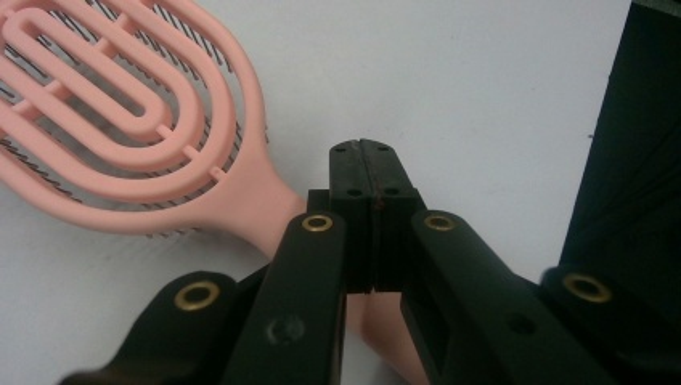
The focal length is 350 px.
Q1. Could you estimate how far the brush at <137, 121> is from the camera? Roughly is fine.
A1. approximately 10 cm

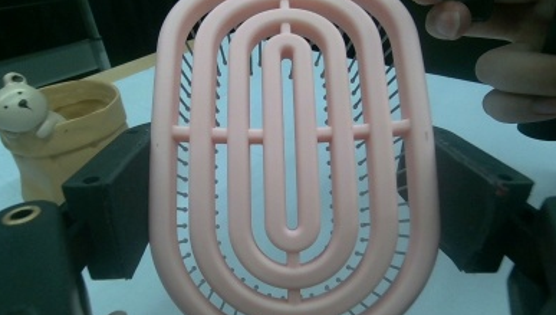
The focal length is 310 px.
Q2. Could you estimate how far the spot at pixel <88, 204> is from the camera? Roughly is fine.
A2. approximately 6 cm

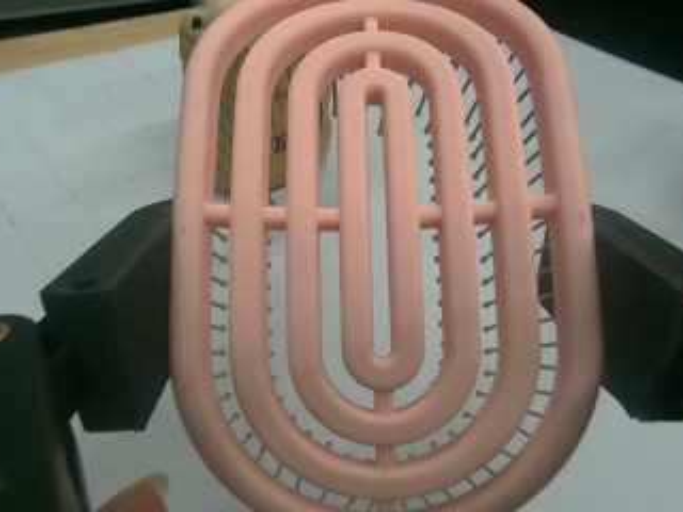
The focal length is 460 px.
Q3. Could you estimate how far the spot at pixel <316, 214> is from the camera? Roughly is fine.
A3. approximately 8 cm

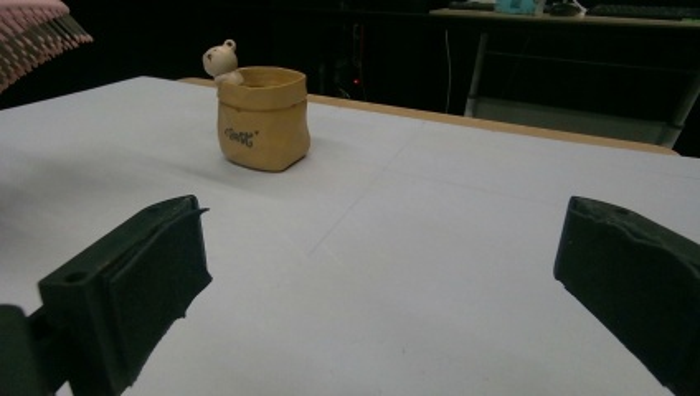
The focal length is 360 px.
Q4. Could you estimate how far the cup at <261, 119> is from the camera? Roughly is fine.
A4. approximately 30 cm

